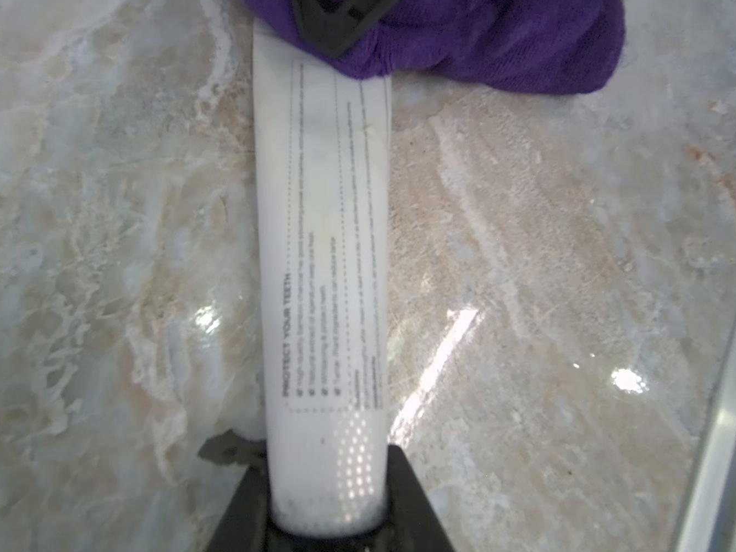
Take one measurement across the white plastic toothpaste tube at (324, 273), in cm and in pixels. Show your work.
Real size ≈ 12.1 cm
Edge pixels: (320, 61), (330, 537)
Size in pixels = sqrt((330 - 320)^2 + (537 - 61)^2) = 476 px
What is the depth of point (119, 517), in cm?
9.0
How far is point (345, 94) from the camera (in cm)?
11.9
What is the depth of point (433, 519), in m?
0.069
